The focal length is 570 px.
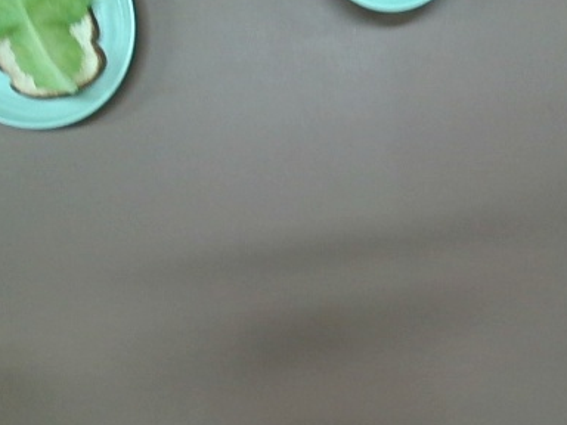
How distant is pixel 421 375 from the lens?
2.013ft

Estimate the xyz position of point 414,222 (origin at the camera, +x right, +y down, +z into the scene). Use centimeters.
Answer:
(13.7, 1.0, 58.8)

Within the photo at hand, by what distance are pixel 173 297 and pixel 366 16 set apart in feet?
1.144

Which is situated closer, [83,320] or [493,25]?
[493,25]

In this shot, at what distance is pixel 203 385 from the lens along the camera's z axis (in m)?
0.636

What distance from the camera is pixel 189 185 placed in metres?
0.604

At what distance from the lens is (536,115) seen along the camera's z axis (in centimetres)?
56.2

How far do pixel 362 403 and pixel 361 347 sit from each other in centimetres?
6.7

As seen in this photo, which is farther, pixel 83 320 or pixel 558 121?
pixel 83 320

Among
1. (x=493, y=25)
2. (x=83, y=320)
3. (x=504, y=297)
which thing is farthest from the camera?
(x=83, y=320)

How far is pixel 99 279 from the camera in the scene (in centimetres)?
62.7

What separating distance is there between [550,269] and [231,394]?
1.233 feet

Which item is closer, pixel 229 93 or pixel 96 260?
pixel 229 93

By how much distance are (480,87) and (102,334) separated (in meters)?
0.474

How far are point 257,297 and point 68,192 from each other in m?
0.220

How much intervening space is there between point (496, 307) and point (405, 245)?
0.406ft

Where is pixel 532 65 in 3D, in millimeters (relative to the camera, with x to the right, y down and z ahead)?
(249, -148, 556)

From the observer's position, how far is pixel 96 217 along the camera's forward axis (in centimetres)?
61.7

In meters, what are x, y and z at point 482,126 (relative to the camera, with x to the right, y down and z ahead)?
(0.202, -0.088, 0.568)

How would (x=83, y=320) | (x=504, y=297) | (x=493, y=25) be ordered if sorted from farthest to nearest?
(x=83, y=320), (x=504, y=297), (x=493, y=25)

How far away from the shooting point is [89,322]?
2.084ft

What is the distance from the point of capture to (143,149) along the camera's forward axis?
602 millimetres

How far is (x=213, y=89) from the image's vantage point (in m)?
0.587
